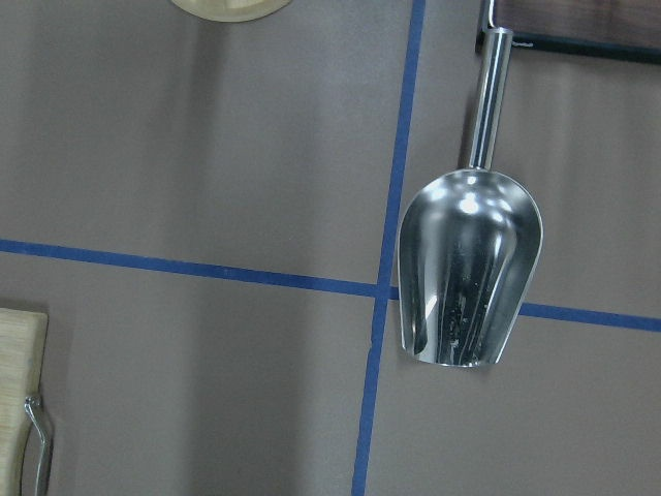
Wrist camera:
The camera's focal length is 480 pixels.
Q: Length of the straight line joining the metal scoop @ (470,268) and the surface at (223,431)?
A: around 22.4 cm
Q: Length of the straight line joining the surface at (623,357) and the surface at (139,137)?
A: around 41.0 cm
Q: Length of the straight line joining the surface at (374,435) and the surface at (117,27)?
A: around 38.2 cm
